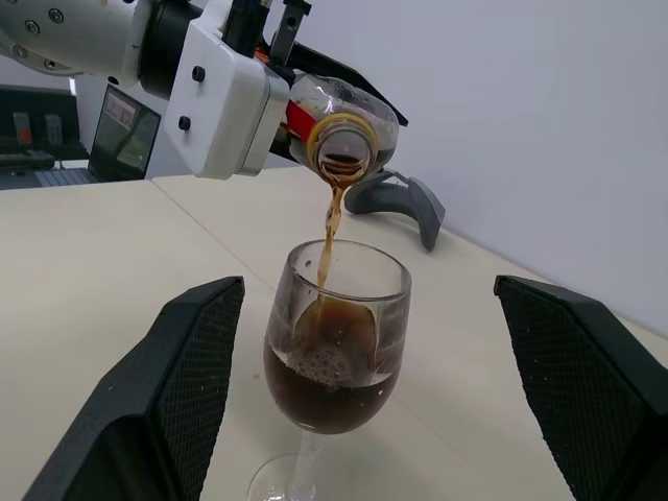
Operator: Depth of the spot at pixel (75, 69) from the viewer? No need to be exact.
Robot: 18 centimetres
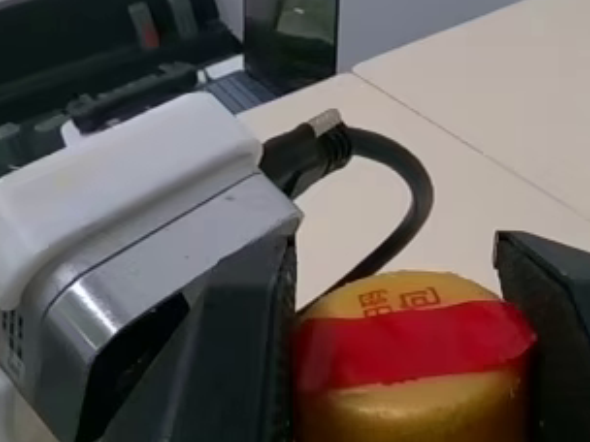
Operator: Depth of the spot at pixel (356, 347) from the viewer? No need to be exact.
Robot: 8 centimetres
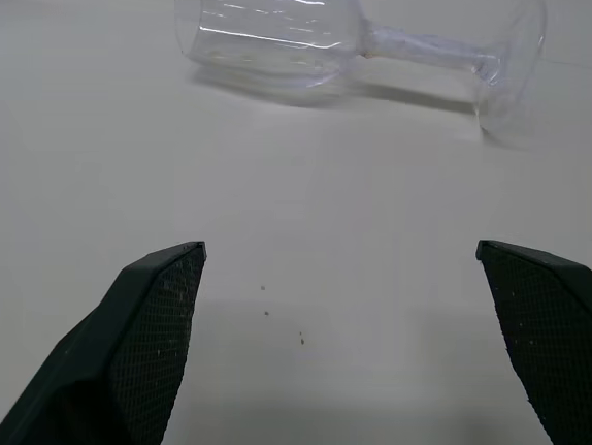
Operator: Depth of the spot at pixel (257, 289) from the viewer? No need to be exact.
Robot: 15 centimetres
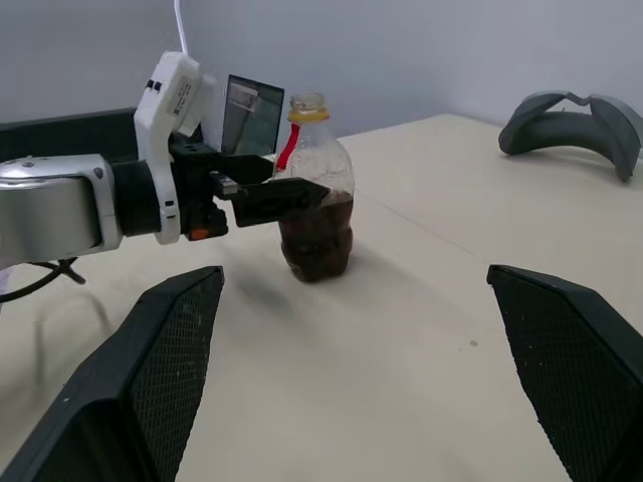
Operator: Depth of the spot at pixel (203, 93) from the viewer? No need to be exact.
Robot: 23 centimetres
